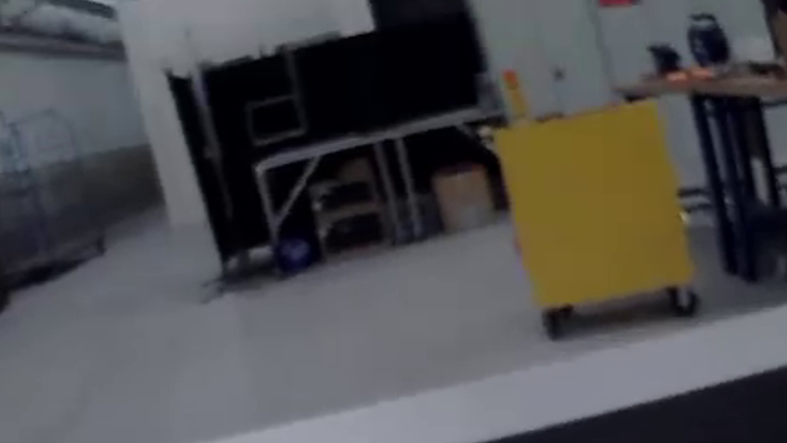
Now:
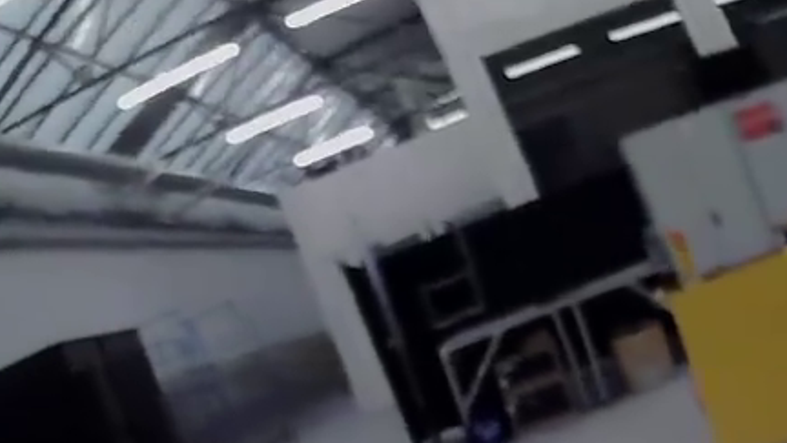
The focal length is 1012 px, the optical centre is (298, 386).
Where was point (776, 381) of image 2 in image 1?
[600, 231]
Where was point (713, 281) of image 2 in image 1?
[545, 123]
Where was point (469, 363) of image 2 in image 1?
[283, 182]
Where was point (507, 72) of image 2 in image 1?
out of view
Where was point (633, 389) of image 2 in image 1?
[448, 228]
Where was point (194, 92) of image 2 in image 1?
out of view
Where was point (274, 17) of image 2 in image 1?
out of view
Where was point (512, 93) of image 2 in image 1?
out of view
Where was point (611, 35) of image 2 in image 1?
out of view
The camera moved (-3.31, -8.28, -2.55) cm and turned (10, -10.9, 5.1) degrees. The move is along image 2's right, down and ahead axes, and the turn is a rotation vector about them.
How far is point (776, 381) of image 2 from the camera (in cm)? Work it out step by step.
Match in image 1: (600, 231)
Lens distortion: too large to triangulate
Depth ≈ 350.4 cm
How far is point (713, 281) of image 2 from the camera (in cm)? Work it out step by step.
Match in image 1: (545, 123)
Lens distortion: too large to triangulate
Depth ≈ 349.4 cm
